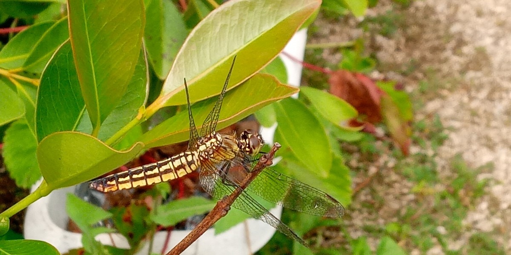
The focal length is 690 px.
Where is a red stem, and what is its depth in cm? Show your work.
Location: (308, 64)
Endpoints: (282, 54), (330, 73)
Apparent size = sqrt((330 - 282)^2 + (73 - 54)^2) = 52 px
Actual size ≈ 1.7 cm
Depth = focal length * actual size / apparent size = 690 * 1.7 / 52 = 22.6 cm
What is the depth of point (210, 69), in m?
0.13
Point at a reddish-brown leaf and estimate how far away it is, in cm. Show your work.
Location: (357, 93)
Endpoints: (332, 72), (381, 115)
Apparent size = sqrt((381 - 332)^2 + (115 - 72)^2) = 65 px
Actual size ≈ 2.3 cm
Depth = focal length * actual size / apparent size = 690 * 2.3 / 65 = 24.4 cm
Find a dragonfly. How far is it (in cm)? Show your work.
Location: (228, 172)
Endpoints: (93, 180), (343, 207)
Apparent size = sqrt((343 - 93)^2 + (207 - 180)^2) = 251 px
Actual size ≈ 5.6 cm
Depth = focal length * actual size / apparent size = 690 * 5.6 / 251 = 15.4 cm
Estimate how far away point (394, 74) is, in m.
0.31
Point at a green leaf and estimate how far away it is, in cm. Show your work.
Location: (229, 112)
Endpoints: (143, 141), (294, 87)
Apparent size = sqrt((294 - 143)^2 + (141 - 87)^2) = 160 px
Actual size ≈ 2.8 cm
Depth = focal length * actual size / apparent size = 690 * 2.8 / 160 = 12.1 cm
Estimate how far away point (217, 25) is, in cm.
12.7
